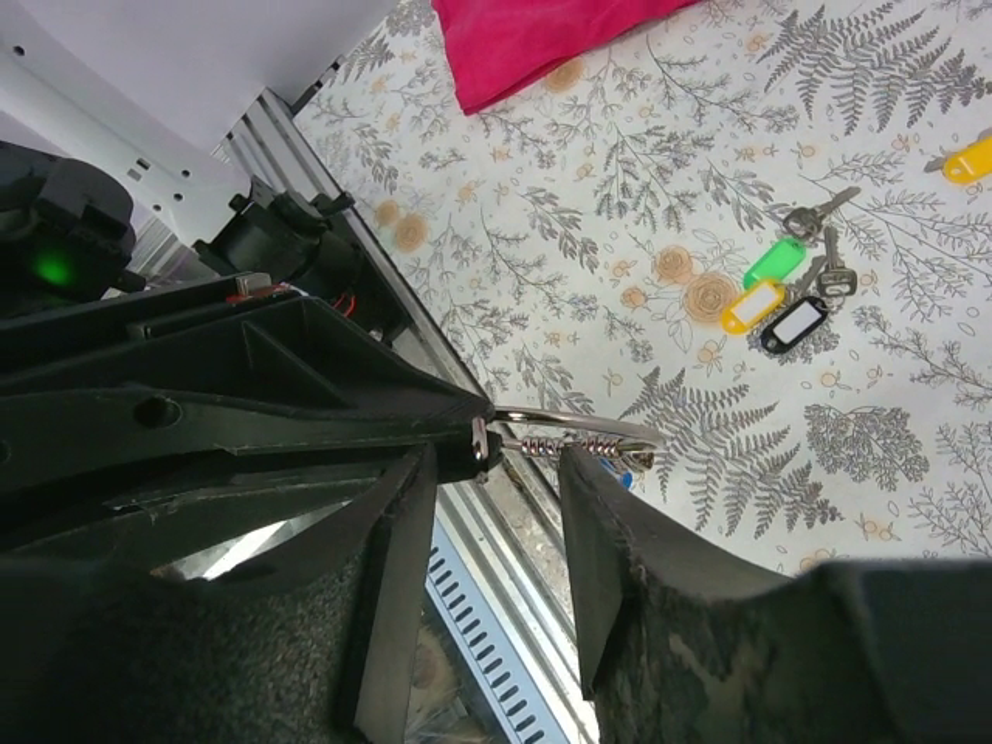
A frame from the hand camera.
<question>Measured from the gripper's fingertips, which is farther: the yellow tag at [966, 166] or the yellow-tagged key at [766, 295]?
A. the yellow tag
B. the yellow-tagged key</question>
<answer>A</answer>
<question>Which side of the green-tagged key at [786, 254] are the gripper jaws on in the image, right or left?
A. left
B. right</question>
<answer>A</answer>
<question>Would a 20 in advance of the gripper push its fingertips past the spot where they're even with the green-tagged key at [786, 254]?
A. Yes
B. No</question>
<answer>A</answer>
